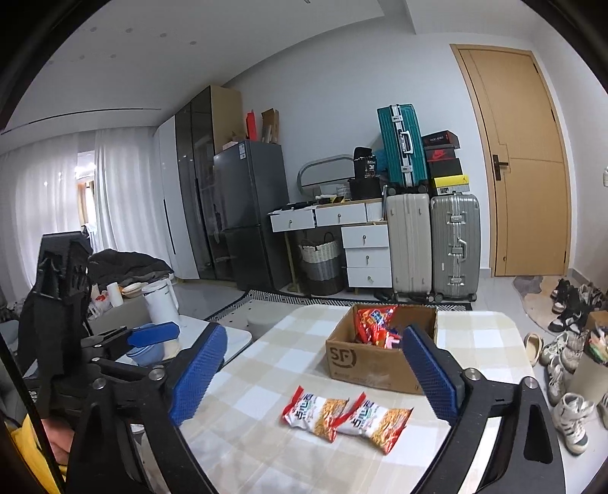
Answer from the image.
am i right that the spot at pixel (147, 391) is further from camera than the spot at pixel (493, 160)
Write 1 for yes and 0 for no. 0
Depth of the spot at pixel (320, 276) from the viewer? 1.9 meters
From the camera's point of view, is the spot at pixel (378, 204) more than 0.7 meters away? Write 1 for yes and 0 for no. 1
